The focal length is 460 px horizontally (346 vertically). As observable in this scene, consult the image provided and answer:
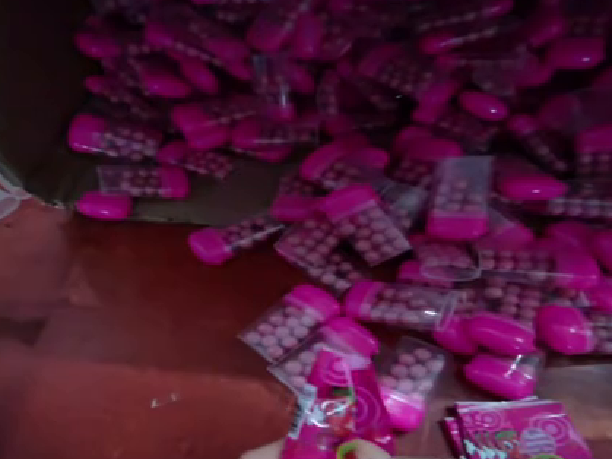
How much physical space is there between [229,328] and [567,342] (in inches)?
8.07

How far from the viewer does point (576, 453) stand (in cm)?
25.0

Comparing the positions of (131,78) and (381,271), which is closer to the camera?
(381,271)

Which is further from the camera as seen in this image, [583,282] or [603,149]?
[603,149]

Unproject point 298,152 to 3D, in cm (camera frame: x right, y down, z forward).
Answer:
(-0.8, -8.2, 40.0)

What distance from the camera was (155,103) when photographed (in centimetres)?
40.8

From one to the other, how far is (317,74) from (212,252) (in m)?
0.227

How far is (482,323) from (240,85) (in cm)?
30.8

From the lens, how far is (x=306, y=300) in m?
0.304

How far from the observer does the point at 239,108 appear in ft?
1.269

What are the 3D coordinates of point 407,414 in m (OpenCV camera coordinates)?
(0.059, 0.143, 0.258)

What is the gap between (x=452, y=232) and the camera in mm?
323

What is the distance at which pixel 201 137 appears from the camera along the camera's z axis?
1.231ft

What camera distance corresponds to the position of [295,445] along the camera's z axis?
14.7 cm

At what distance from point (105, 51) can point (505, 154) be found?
1.059 ft

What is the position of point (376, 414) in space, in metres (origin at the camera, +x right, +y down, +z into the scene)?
(0.025, 0.088, 0.158)

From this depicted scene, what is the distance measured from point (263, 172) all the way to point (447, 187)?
15.1 cm

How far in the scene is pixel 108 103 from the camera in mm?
393

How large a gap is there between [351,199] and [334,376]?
0.190 m

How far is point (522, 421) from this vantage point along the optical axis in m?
0.260
